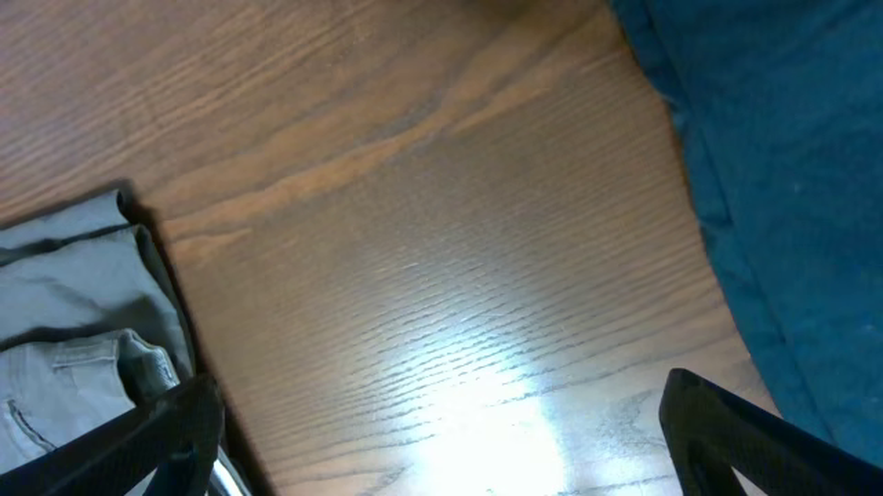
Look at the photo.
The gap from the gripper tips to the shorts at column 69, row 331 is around 35 cm.
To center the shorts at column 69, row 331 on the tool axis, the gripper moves 26 cm to the left and 12 cm down.
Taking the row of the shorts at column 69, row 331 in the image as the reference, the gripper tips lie below it.
